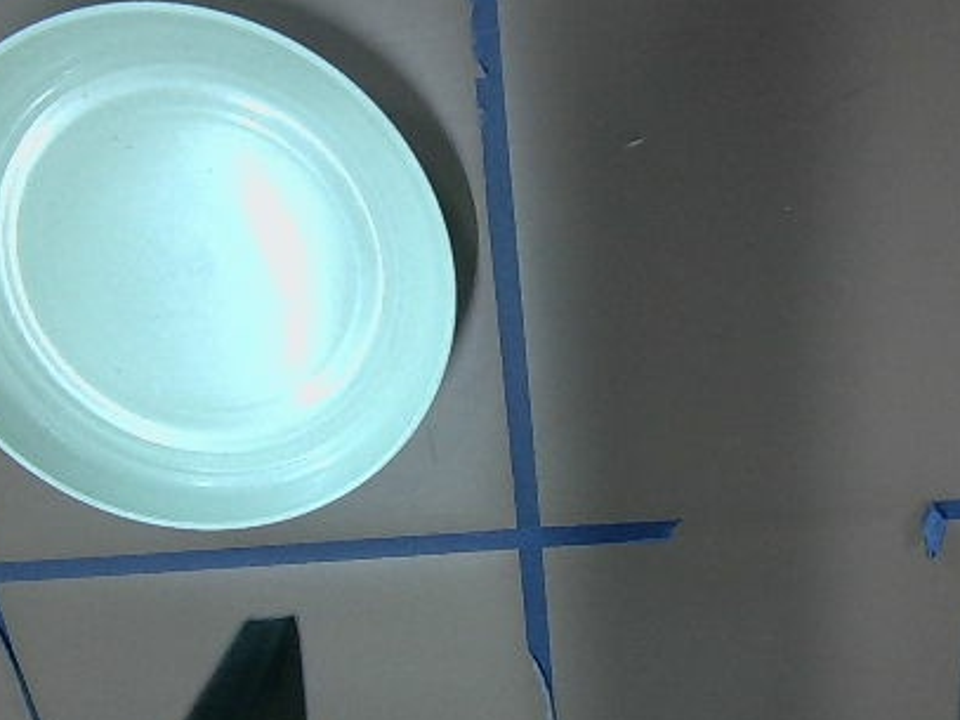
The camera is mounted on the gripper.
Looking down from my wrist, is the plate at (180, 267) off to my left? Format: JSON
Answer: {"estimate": true}
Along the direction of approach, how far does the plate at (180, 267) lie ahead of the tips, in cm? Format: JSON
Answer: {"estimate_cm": 26.0}
